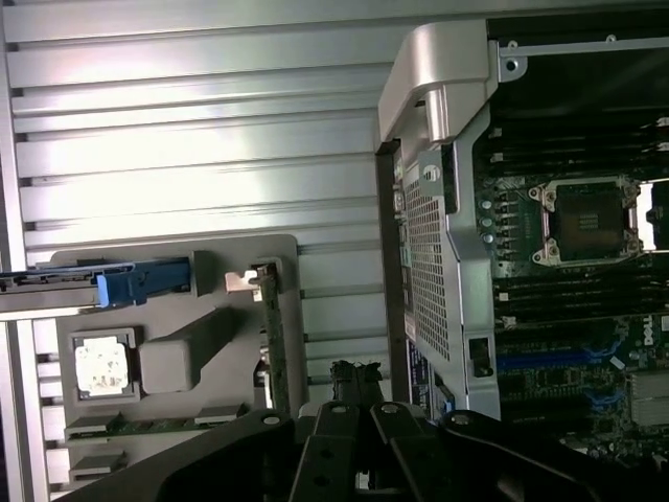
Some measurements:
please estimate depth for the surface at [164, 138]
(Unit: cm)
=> About 36.5 centimetres
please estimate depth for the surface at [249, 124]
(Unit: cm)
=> About 36.6 centimetres
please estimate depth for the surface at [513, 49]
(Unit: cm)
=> About 20.3 centimetres
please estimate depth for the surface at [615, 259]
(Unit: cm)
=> About 35.4 centimetres
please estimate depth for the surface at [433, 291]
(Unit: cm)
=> About 25.6 centimetres
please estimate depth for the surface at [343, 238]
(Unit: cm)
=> About 37.0 centimetres
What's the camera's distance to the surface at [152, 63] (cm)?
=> About 36.3 centimetres
